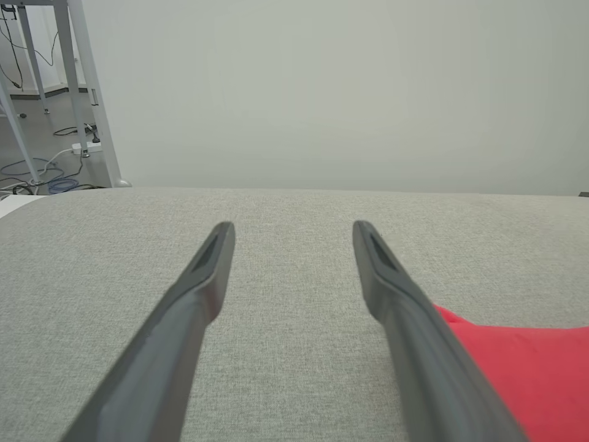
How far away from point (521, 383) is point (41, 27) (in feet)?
10.200

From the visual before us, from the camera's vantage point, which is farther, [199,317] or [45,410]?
[45,410]

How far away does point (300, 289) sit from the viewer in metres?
0.281

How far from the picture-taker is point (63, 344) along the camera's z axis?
22.1 centimetres

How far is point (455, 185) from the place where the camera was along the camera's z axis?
2.396 feet

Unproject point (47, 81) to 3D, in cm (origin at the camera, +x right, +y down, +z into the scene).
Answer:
(-195.8, -110.8, 218.1)

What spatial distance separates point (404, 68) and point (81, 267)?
2.063ft

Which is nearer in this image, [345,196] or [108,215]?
[108,215]

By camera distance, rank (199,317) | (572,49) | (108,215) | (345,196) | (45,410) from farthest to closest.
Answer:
(572,49) → (345,196) → (108,215) → (45,410) → (199,317)

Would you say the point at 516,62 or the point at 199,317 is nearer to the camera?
the point at 199,317

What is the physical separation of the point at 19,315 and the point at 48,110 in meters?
2.532

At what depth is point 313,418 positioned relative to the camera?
196mm

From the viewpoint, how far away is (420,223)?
0.396 m

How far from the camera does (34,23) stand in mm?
1934

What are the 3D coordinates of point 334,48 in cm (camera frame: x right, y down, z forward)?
(7.7, -33.2, 56.2)

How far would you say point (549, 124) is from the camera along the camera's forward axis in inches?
25.51

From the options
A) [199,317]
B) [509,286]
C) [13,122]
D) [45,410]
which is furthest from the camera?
[13,122]

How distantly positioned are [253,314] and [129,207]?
0.831 feet

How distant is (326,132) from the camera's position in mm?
657

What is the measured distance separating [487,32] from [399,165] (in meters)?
0.297

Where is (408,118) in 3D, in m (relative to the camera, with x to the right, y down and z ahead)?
(0.245, -0.222, 0.641)

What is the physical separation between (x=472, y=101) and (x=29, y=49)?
104.97 inches

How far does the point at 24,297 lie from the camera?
0.834ft
